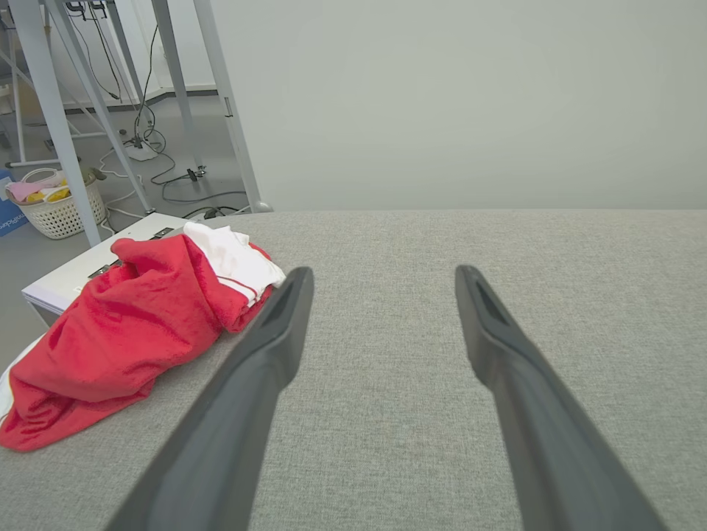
Prompt: Checking: how far is the point at x=223, y=39 from my camera right now?
Response: 22.7 inches.

Prompt: Estimate depth: the point at x=155, y=161.
Response: 69.6 inches.

Prompt: Say which is more distant from the camera: the point at x=511, y=24 or the point at x=350, y=456.
Response: The point at x=511, y=24.

